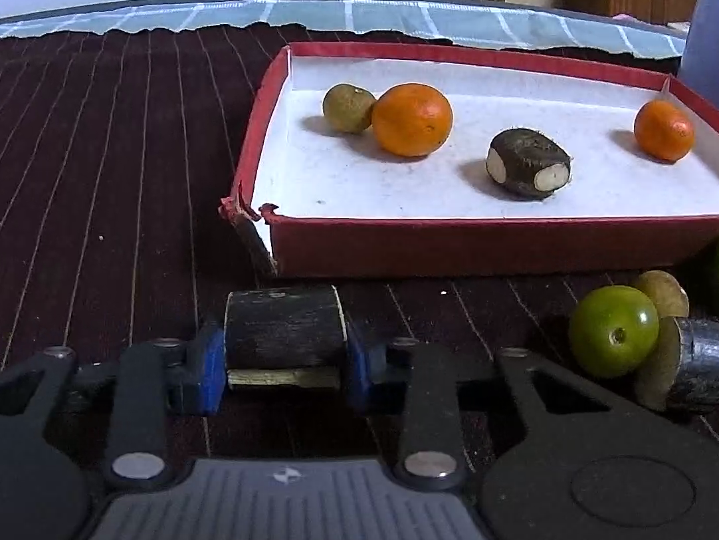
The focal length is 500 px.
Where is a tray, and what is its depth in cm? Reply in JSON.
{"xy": [317, 203], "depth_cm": 23.0}
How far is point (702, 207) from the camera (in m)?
0.217
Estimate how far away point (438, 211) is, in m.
0.225
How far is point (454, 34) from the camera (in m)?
0.477
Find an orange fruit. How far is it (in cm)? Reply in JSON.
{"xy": [410, 116], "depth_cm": 24.7}
